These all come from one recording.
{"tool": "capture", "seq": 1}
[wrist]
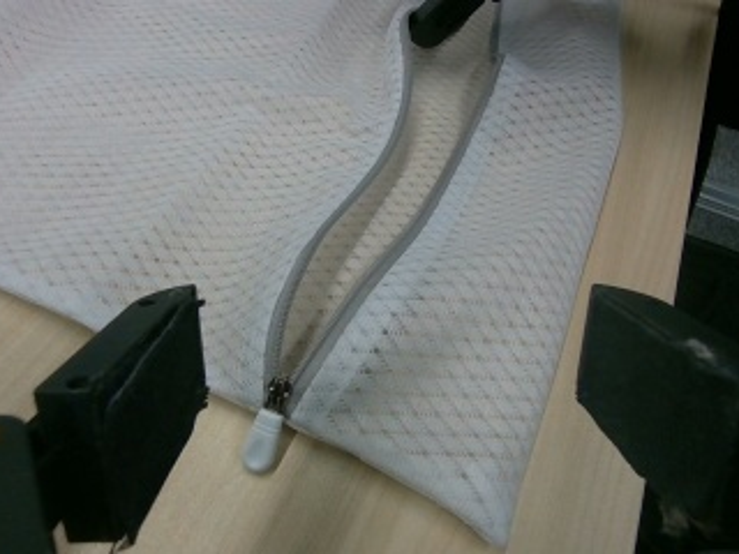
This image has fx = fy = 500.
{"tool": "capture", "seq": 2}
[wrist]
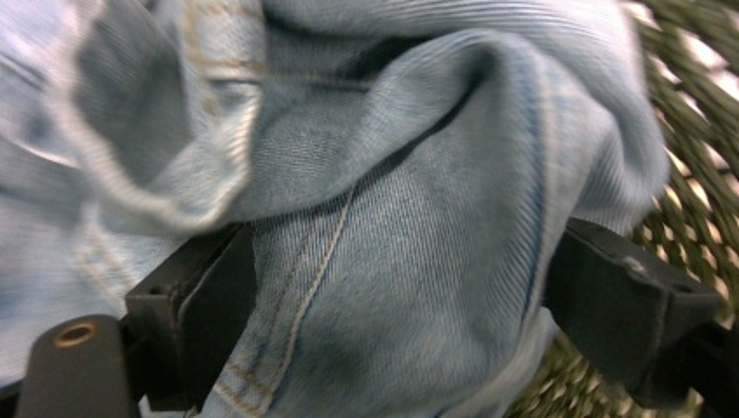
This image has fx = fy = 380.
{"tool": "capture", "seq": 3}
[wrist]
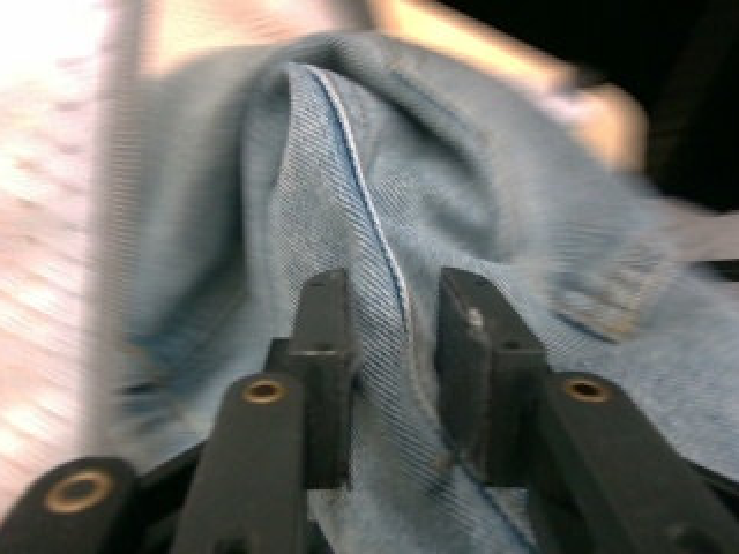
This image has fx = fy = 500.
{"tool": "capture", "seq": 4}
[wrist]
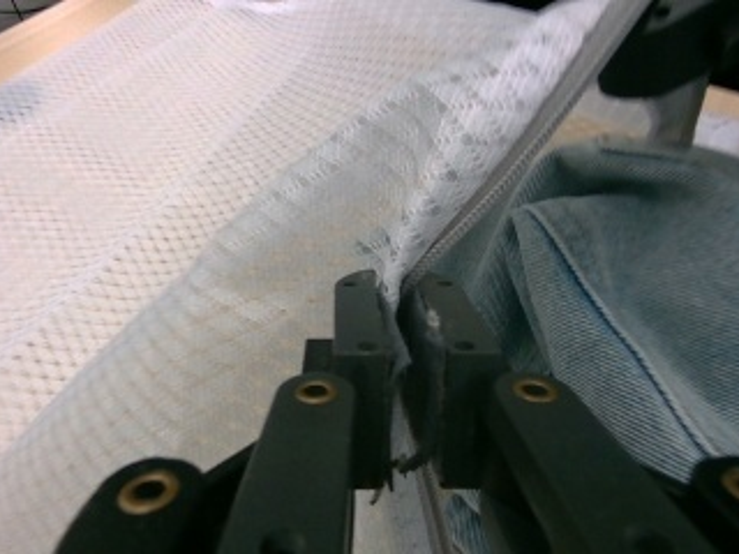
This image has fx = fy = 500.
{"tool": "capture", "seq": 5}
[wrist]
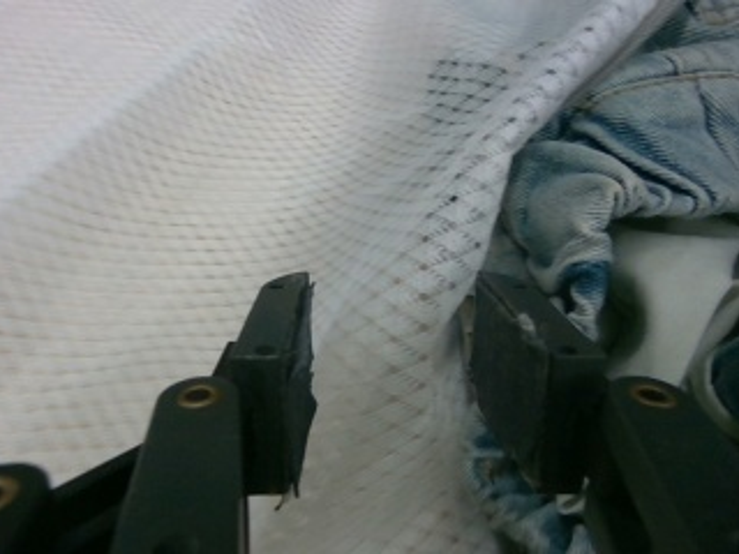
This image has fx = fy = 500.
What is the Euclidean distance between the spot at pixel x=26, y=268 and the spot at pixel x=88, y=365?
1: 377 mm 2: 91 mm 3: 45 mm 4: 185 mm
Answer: 3: 45 mm
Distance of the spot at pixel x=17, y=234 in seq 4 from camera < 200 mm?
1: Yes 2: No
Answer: 2: No
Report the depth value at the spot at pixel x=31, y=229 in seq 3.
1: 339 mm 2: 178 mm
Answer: 2: 178 mm
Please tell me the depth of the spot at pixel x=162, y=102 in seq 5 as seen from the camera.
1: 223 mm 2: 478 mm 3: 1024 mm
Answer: 1: 223 mm
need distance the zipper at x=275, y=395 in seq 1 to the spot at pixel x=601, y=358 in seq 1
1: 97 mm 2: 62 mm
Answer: 1: 97 mm
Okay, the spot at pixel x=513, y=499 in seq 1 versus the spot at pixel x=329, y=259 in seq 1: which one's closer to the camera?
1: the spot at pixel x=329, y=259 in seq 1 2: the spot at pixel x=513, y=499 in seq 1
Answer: 2: the spot at pixel x=513, y=499 in seq 1
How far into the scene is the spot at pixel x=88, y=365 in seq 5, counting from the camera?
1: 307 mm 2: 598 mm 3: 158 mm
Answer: 3: 158 mm
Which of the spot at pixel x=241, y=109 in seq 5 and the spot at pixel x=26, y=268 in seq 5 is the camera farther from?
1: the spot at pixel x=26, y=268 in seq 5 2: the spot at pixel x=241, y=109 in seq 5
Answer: 2: the spot at pixel x=241, y=109 in seq 5
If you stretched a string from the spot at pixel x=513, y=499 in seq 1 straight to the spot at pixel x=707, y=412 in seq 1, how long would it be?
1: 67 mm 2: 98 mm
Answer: 2: 98 mm
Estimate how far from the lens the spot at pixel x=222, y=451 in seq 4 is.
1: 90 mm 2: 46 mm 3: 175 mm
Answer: 3: 175 mm
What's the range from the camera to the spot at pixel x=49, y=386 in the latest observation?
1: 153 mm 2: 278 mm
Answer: 1: 153 mm
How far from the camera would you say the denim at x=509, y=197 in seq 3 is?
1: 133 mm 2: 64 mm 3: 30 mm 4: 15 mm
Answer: 1: 133 mm
